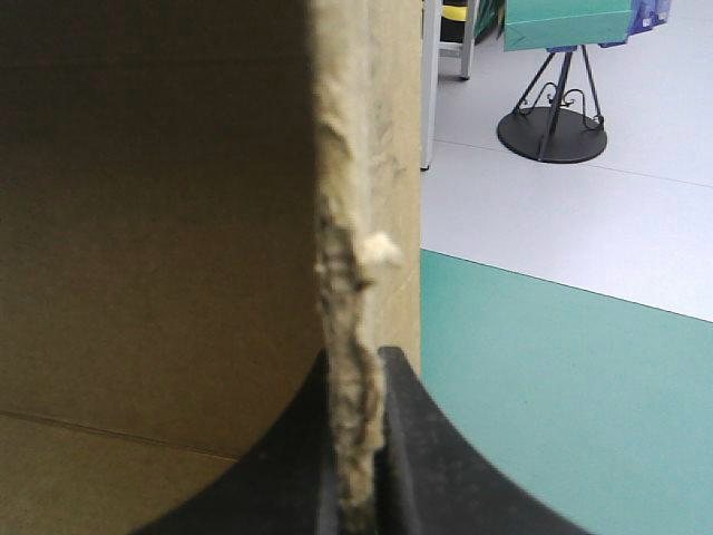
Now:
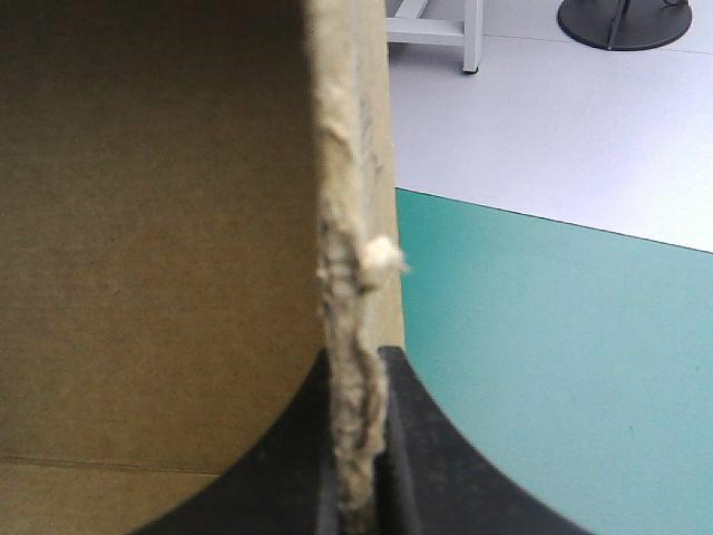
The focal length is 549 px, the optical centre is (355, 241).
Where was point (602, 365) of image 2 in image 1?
[503, 360]
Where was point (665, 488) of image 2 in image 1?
[542, 441]
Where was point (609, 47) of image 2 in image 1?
[539, 158]
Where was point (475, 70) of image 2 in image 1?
[427, 167]
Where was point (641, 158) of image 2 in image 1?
[563, 251]
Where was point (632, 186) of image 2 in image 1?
[555, 273]
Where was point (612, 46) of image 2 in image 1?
[541, 158]
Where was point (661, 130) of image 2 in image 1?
[580, 229]
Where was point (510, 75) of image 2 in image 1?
[456, 174]
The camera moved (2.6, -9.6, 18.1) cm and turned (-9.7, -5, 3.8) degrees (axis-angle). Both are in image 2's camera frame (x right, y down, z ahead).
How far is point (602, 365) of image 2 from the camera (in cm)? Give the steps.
Match in image 1: (503, 360)
Lens distortion: small
Without the rotation = (503, 360) rotated by (9.7, 5, -3.8) degrees = (557, 256)
Parallax in y = 256 − 365 = -109 px
Pixels from centre = 256 − 241 = 15 px
Depth = (focal length × move down − pixels from centre × move ahead) / parallax = (549 × (-9.6) − 15 × 18.1) / (-109) = (-5270.4 − 271.5) / (-109) = -5541.9 / (-109) = 50.8 cm
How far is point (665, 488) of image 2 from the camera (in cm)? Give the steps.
Match in image 1: (542, 441)
Lens distortion: small
Without the rotation = (542, 441) rotated by (9.7, 5, -3.8) degrees = (597, 332)
Parallax in y = 332 − 488 = -156 px
Pixels from centre = 332 − 241 = 91 px
Depth = (focal length × move down − pixels from centre × move ahead) / parallax = (549 × (-9.6) − 91 × 18.1) / (-156) = (-5270.4 − 1647.1) / (-156) = -6917.5 / (-156) = 44.3 cm
